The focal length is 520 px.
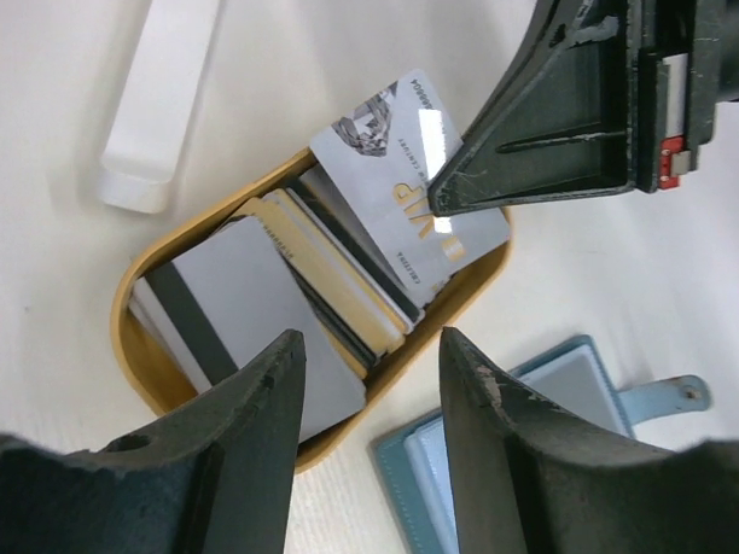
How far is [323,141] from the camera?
0.698 ft

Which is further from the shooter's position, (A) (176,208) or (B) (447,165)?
(A) (176,208)

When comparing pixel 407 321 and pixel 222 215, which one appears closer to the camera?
pixel 222 215

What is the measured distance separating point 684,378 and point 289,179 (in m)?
0.25

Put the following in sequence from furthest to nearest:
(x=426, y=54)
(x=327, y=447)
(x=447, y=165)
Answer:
(x=426, y=54)
(x=447, y=165)
(x=327, y=447)

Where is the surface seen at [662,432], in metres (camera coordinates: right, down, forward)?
(0.186, 0.099, 0.327)

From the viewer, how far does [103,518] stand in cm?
4.6

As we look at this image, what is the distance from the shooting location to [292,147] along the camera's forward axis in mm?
275

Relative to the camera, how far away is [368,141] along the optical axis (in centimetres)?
21.4

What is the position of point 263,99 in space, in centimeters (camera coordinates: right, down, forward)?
(-5.6, -9.4, 27.6)

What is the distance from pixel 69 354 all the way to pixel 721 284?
0.43m

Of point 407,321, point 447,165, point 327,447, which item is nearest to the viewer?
point 327,447

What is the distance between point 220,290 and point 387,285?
7.5cm

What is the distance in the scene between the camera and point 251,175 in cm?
26.2

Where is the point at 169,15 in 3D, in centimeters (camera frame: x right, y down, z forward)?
(-9.4, -12.4, 24.6)

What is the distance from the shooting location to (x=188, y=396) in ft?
0.65

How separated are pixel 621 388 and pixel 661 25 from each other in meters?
0.22

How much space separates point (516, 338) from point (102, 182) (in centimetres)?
22.4

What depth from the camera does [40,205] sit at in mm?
220

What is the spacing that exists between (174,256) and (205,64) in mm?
120

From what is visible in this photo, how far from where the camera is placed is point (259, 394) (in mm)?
95

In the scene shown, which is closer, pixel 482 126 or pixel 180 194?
pixel 482 126

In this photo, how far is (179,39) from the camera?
24.5 cm
